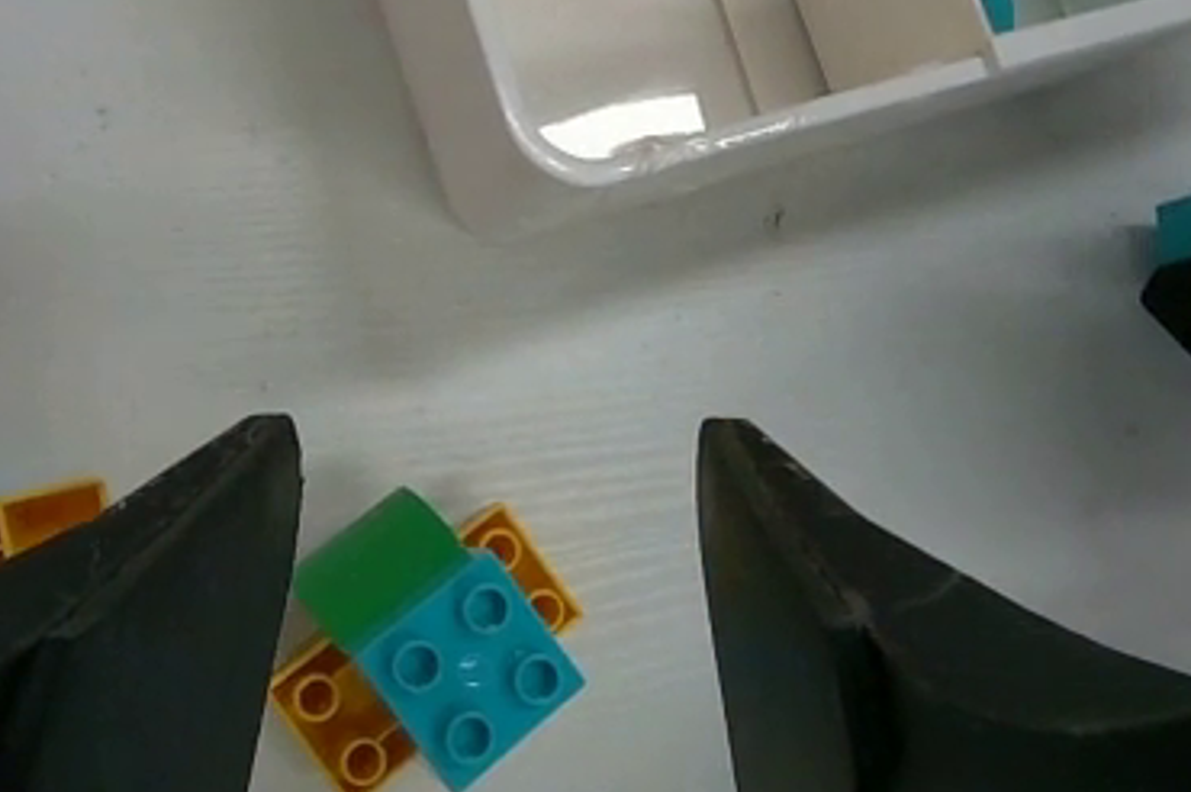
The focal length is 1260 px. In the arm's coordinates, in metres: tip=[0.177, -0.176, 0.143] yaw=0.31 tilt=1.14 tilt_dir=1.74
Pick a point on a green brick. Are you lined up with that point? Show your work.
Green brick: pixel (403, 548)
Where the gripper would land if lowered vertically: (370, 509)
Gap right in the image: about 0.005 m
Gap up in the image: about -0.009 m
Image right, in the arm's axes = (cos(yaw), sin(yaw)) = (cos(0.31), sin(0.31)) = (0.952, 0.305)
Image up, in the arm's axes = (-sin(yaw), cos(yaw)) = (-0.305, 0.952)
Move = gap right * image right + gap up * image up = 0.005 * (0.952, 0.305) + (-0.009) * (-0.305, 0.952) = (0.008, -0.007) m
Target = tip + move = (0.177, -0.176) + (0.008, -0.007) = (0.185, -0.183) m
Length of the move = sqrt(0.008^2 + (-0.007)^2) = 0.011 m
Lined up (within 0.02 m)? 0.011 < 0.02, so yes
